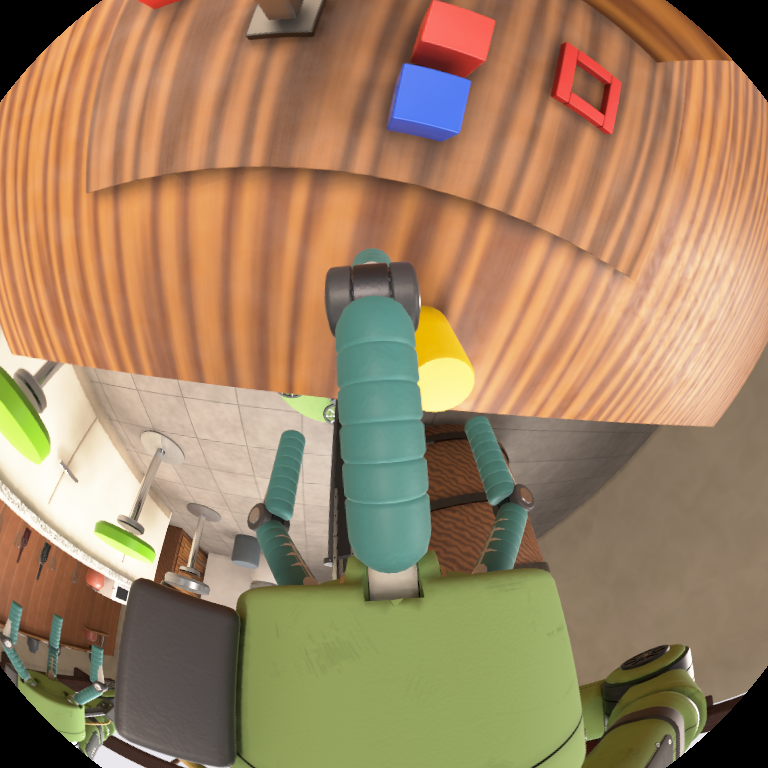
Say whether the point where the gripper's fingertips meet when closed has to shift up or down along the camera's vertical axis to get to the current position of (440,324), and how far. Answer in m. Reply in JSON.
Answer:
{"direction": "up", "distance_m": 0.061}

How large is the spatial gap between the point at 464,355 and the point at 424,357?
0.038 metres

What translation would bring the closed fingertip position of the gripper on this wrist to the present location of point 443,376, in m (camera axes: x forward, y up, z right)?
(0.110, 0.009, 0.052)

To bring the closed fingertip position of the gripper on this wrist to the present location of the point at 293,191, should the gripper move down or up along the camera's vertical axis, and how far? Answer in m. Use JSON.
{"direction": "up", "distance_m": 0.183}

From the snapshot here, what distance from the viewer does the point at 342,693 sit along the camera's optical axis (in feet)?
0.072

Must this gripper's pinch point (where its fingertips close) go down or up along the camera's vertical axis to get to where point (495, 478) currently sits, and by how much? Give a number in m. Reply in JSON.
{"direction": "down", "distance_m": 0.040}

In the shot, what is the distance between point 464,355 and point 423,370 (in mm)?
40

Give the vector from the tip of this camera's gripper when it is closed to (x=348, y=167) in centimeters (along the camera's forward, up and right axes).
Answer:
(6.3, 18.8, -2.9)

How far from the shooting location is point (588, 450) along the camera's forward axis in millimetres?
2045

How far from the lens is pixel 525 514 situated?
0.103 m

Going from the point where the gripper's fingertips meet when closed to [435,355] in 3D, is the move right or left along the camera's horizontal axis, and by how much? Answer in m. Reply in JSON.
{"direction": "right", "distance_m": 0.043}

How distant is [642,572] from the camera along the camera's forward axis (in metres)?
1.704

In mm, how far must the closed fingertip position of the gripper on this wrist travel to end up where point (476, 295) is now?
224

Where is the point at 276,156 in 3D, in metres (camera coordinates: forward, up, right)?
(0.181, 0.196, -0.093)

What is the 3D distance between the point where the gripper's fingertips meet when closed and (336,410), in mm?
922

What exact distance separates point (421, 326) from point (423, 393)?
67 mm

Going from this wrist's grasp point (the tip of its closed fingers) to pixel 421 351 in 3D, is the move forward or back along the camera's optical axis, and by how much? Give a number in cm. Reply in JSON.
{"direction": "forward", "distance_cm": 11.1}

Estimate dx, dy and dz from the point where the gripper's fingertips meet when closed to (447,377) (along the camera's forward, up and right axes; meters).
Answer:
(0.111, 0.008, 0.056)

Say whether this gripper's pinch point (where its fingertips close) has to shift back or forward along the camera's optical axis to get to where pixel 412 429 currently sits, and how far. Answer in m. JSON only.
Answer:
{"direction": "back", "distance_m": 0.091}

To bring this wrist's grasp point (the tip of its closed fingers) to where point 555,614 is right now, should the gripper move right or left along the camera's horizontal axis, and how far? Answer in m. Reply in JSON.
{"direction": "right", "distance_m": 0.033}
